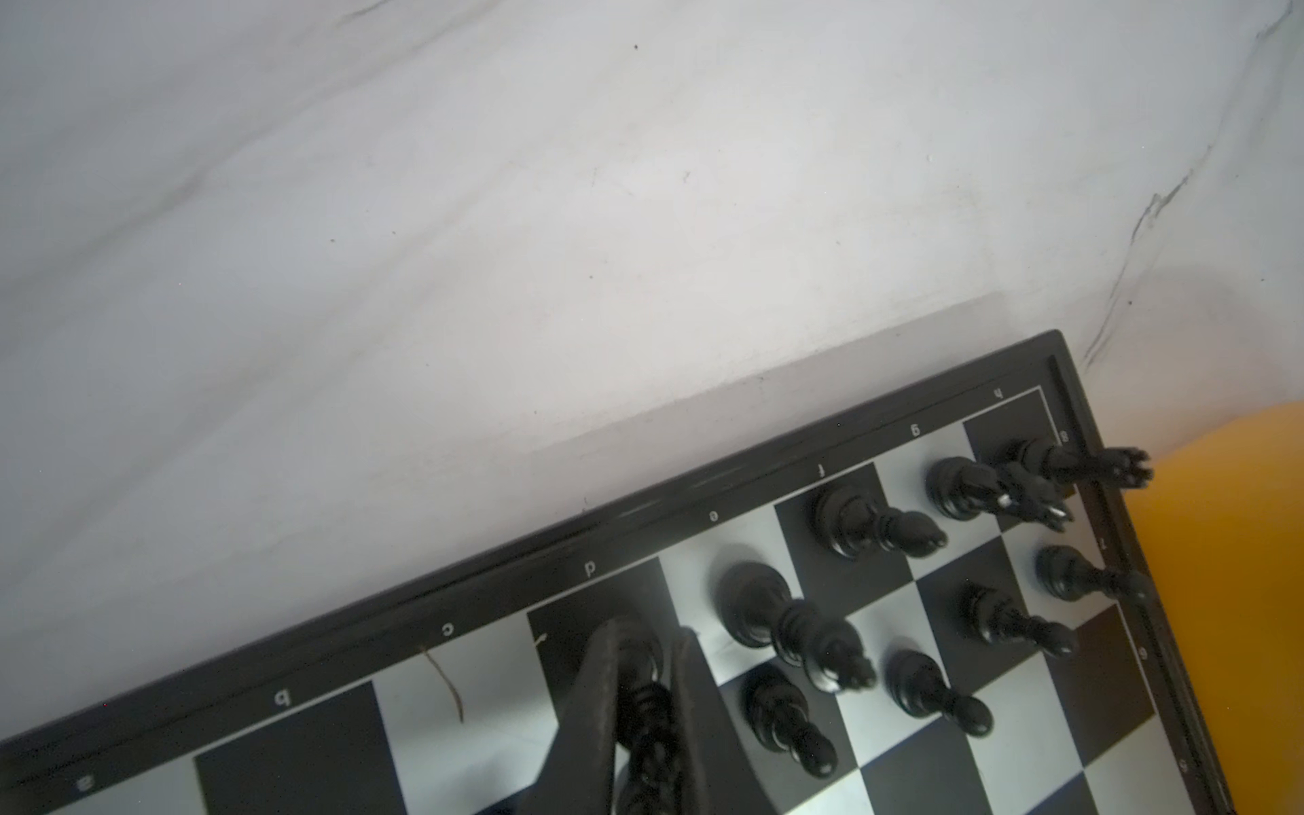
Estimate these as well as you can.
Next, the distance between the board at (391, 708) and the small black plastic pawn at (781, 722). Report lengths in inches. Number only. 3.7
What's the range from the camera to the board? Report lengths in inches. Number only. 4.1
Not the length, the width: how wide is the small black plastic pawn at (781, 722)? Report lengths in inches. Number only. 0.5
Give the depth of the small black plastic pawn at (781, 722) relative to the camera. Report lengths in inches. Number only. 4.5
